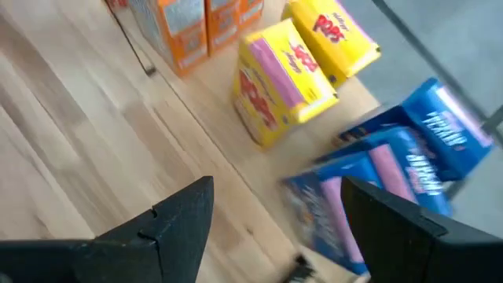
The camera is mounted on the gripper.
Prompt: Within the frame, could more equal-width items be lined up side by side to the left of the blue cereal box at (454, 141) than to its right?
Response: yes

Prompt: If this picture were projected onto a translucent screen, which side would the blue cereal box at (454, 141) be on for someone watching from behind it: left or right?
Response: left

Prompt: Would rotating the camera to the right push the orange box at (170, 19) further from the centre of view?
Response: yes

